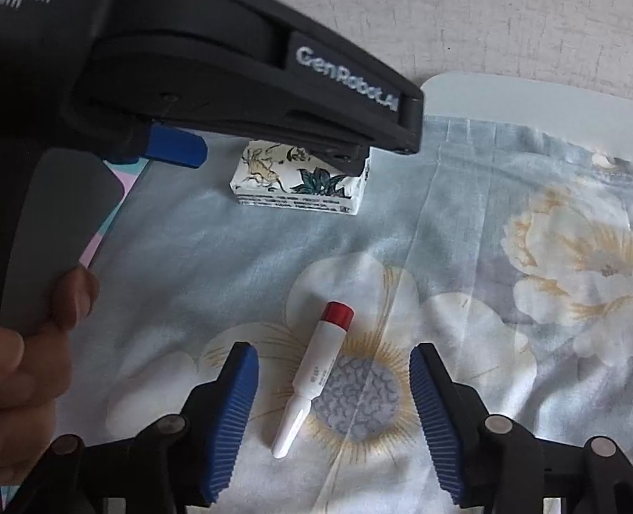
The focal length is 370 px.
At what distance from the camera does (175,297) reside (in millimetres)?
171

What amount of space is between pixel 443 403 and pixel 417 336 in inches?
2.24

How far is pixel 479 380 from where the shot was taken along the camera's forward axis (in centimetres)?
12.4

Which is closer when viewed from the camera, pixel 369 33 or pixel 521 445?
pixel 521 445

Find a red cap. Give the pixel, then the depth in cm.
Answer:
(337, 315), 13.9 cm

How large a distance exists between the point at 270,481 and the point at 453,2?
223mm

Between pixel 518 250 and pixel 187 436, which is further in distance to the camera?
pixel 518 250

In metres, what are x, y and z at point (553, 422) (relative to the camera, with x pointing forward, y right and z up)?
(0.107, 0.087, -0.062)

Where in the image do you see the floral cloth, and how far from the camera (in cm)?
(605, 299), 12.2 cm

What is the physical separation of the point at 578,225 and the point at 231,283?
0.165 metres

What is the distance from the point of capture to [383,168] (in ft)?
0.615

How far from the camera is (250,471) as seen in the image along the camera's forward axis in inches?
4.72

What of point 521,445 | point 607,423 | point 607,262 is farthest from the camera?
point 607,262

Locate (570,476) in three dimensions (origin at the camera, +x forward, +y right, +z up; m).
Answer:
(0.052, 0.050, -0.044)

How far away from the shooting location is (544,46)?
15.4 cm

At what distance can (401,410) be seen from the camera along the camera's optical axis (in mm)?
122

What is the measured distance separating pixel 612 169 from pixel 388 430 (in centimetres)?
17.2

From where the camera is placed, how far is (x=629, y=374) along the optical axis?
103 millimetres

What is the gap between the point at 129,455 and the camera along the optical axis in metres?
0.066
